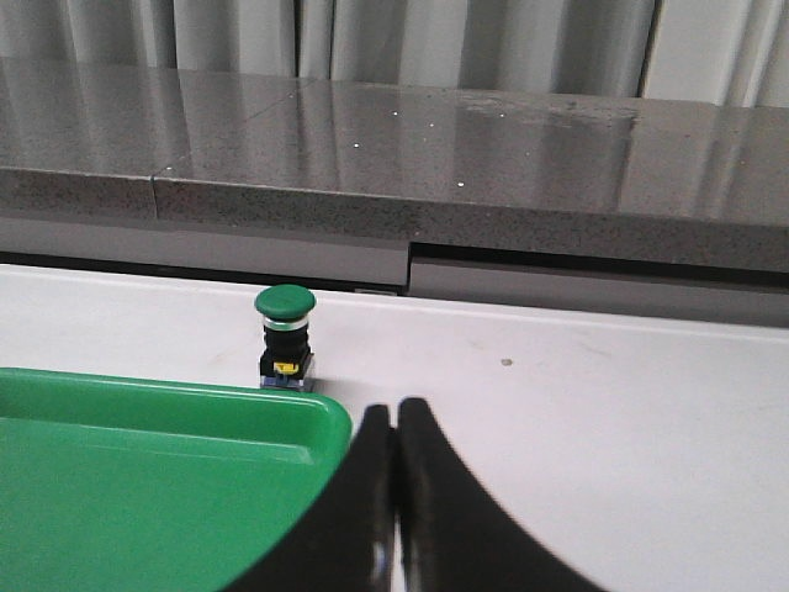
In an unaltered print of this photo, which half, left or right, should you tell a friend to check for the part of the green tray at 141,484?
left
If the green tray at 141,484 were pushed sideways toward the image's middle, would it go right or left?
right
